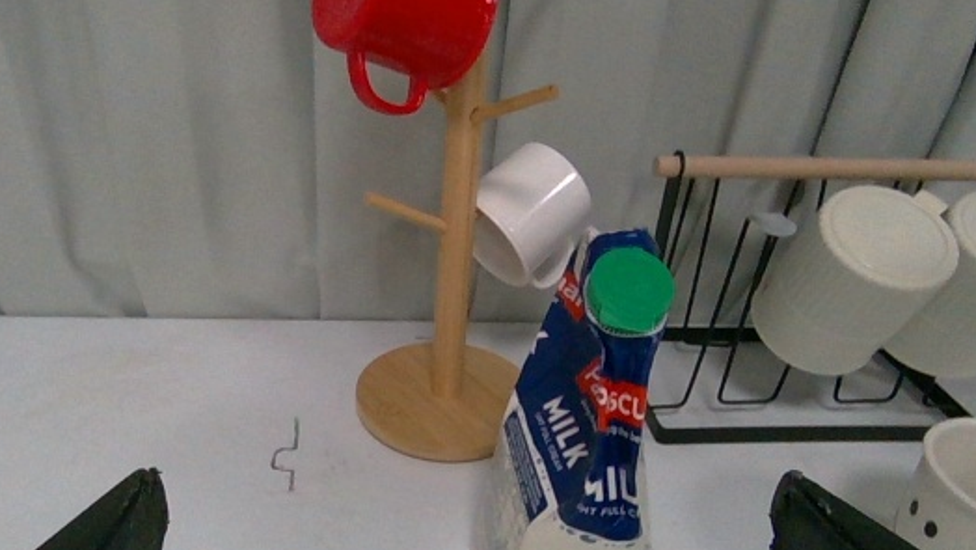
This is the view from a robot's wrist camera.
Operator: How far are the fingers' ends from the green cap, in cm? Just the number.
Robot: 18.8
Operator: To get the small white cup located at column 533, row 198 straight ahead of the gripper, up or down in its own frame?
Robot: down
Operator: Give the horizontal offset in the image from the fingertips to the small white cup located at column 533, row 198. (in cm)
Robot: 8.2 right
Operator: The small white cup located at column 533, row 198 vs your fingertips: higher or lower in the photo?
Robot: higher
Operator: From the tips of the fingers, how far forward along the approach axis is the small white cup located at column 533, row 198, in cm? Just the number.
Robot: 35.8
